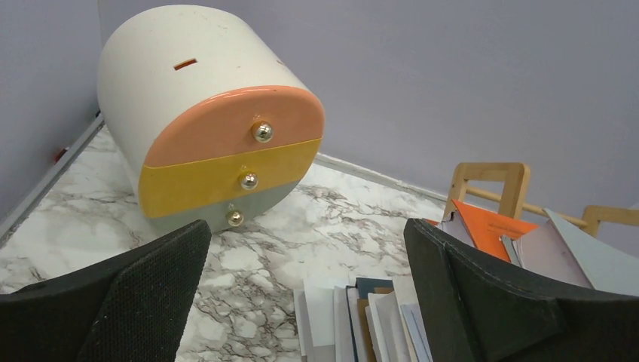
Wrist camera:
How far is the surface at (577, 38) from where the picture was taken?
Approx. 51.8 centimeters
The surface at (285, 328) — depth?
Approx. 42.9 centimeters
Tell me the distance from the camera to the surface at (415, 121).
Approx. 63.8 centimeters
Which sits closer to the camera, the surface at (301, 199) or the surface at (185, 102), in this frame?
The surface at (185, 102)
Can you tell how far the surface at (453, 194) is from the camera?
Approx. 58.7 centimeters
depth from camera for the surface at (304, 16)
Approx. 50.6 centimeters
